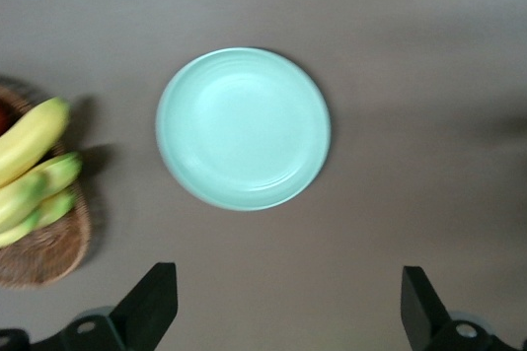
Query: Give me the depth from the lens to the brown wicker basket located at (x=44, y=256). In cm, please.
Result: 51.1 cm.
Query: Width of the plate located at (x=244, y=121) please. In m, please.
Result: 0.205 m.
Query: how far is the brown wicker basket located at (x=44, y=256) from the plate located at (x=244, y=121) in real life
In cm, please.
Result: 33.3 cm.
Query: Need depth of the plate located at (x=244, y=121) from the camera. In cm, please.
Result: 46.8 cm.
